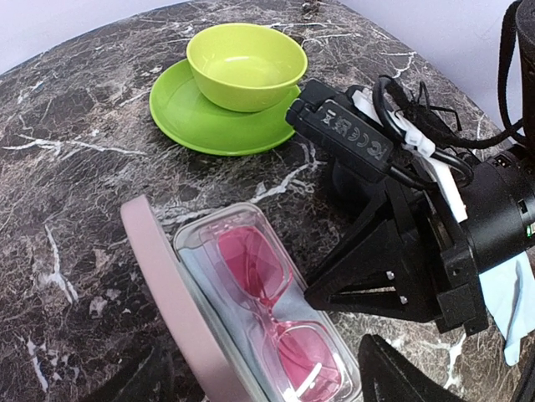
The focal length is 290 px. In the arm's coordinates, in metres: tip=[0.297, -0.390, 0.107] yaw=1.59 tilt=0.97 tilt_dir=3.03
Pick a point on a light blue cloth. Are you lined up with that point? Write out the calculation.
Light blue cloth: at (500, 280)
Where the gripper would land if lowered vertically: (243, 355)
Gap right in the picture ≈ 0.277 m
Gap up in the picture ≈ 0.042 m
Picture right, in the arm's axes = (cos(yaw), sin(yaw)) = (cos(1.59), sin(1.59)) = (-0.019, 1.000)
Picture up, in the arm's axes = (-sin(yaw), cos(yaw)) = (-1.000, -0.019)
Move = gap right * picture right + gap up * picture up = 0.277 * (-0.019, 1.000) + 0.042 * (-1.000, -0.019) = (-0.047, 0.276) m
Goal = tip + move = (0.297, -0.390) + (-0.047, 0.276) = (0.250, -0.114) m
Length of the move = sqrt((-0.047)^2 + 0.276^2) = 0.280 m
Lined up (within 0.02 m)? 0.280 >= 0.02, so no
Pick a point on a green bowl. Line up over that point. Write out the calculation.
Green bowl: at (247, 66)
Where the gripper would land if lowered vertically: (243, 355)
Gap right in the picture ≈ -0.004 m
Gap up in the picture ≈ 0.271 m
Picture right, in the arm's axes = (cos(yaw), sin(yaw)) = (cos(1.59), sin(1.59)) = (-0.019, 1.000)
Picture up, in the arm's axes = (-sin(yaw), cos(yaw)) = (-1.000, -0.019)
Move = gap right * picture right + gap up * picture up = -0.004 * (-0.019, 1.000) + 0.271 * (-1.000, -0.019) = (-0.271, -0.009) m
Goal = tip + move = (0.297, -0.390) + (-0.271, -0.009) = (0.026, -0.399) m
Length of the move = sqrt((-0.271)^2 + (-0.009)^2) = 0.271 m
Lined up before moving (within 0.02 m)? 0.271 >= 0.02, so no
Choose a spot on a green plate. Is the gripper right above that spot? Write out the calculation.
Green plate: at (209, 129)
Where the gripper would land if lowered vertically: (243, 355)
Gap right in the picture ≈ -0.034 m
Gap up in the picture ≈ 0.186 m
Picture right, in the arm's axes = (cos(yaw), sin(yaw)) = (cos(1.59), sin(1.59)) = (-0.019, 1.000)
Picture up, in the arm's axes = (-sin(yaw), cos(yaw)) = (-1.000, -0.019)
Move = gap right * picture right + gap up * picture up = -0.034 * (-0.019, 1.000) + 0.186 * (-1.000, -0.019) = (-0.185, -0.038) m
Goal = tip + move = (0.297, -0.390) + (-0.185, -0.038) = (0.112, -0.428) m
Length of the move = sqrt((-0.185)^2 + (-0.038)^2) = 0.189 m
Lined up (within 0.02 m)? 0.189 >= 0.02, so no
